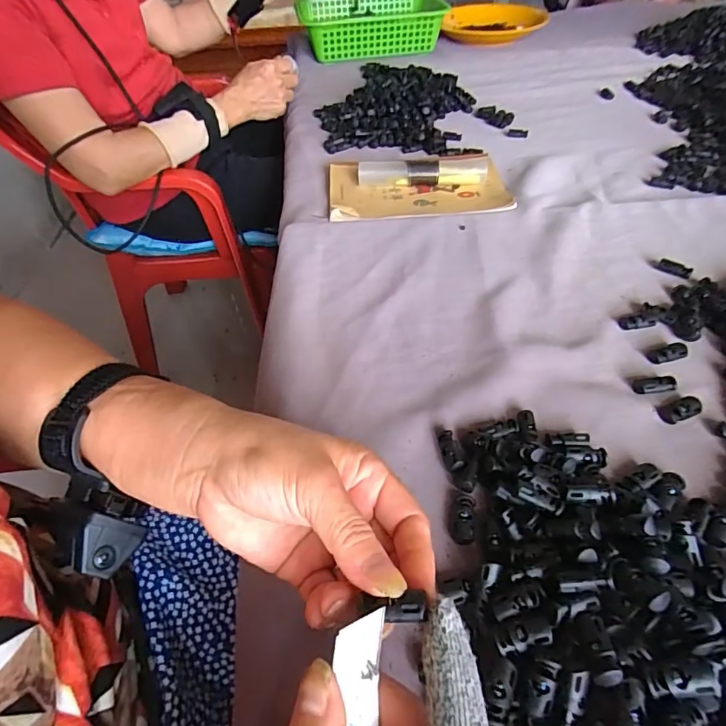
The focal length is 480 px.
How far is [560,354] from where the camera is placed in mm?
376

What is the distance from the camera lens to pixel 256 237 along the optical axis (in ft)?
2.772

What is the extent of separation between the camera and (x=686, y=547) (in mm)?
271

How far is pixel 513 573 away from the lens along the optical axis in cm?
25.6

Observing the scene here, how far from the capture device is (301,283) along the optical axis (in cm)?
45.1

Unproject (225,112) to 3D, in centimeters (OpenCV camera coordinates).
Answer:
(-20.9, -38.1, 70.3)

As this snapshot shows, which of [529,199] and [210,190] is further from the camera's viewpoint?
[210,190]

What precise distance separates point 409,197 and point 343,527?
457mm

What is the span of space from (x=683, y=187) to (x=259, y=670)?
25.85 inches

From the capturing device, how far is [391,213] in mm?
538

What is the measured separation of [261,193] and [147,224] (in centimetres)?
21.6

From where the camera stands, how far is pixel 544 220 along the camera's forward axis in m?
0.508

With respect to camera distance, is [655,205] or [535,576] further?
[655,205]

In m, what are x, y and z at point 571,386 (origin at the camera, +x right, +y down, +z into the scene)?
(0.155, 0.016, 0.359)

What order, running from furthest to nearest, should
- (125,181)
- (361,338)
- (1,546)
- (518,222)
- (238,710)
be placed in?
(125,181)
(518,222)
(361,338)
(238,710)
(1,546)

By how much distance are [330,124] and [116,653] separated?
71.7 cm

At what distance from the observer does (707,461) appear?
0.320 meters

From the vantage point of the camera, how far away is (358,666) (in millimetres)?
187

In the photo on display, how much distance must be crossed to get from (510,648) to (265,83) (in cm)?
77.8

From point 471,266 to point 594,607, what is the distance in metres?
0.310

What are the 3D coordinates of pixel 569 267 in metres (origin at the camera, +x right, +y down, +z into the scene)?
(0.195, -0.092, 0.453)

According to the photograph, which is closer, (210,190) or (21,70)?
(21,70)

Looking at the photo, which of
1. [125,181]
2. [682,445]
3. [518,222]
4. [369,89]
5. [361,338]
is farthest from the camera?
[369,89]
